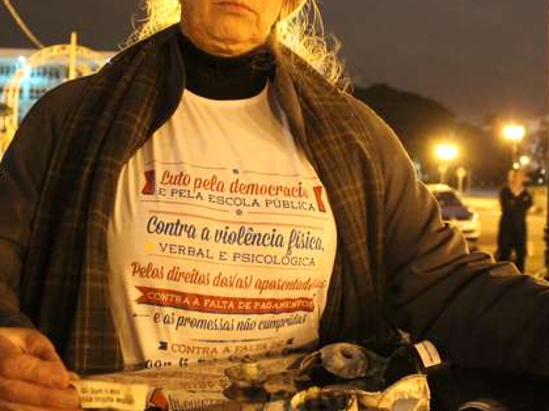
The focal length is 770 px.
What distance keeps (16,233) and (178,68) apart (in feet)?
1.85

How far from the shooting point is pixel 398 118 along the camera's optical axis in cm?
7700

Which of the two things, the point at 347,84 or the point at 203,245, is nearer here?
the point at 203,245

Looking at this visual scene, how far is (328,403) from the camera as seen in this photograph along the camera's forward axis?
4.47 ft

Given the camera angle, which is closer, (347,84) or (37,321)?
(37,321)

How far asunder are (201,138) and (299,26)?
0.66 metres

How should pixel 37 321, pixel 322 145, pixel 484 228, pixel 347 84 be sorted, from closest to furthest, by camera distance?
pixel 37 321 → pixel 322 145 → pixel 347 84 → pixel 484 228

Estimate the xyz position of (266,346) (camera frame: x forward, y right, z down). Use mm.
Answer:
(1743, -19, 320)

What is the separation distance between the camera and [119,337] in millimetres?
1628

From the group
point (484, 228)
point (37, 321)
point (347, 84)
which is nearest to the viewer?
point (37, 321)

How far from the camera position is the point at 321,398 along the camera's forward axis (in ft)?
4.56

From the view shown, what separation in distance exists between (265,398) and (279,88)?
0.80 m

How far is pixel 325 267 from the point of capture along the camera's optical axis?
1805 millimetres

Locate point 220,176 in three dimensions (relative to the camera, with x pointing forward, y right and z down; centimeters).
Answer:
(176, -12, -7)

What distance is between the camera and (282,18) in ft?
7.05

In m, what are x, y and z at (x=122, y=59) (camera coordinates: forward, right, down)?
(1.85, -0.37, -0.36)

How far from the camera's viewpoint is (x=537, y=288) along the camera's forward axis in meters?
1.67

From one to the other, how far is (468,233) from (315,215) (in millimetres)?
17707

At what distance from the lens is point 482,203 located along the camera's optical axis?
1517 inches

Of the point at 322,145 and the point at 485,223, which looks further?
the point at 485,223

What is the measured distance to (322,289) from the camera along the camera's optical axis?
1.81 meters

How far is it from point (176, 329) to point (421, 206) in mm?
681

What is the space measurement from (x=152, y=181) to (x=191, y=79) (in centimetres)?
31
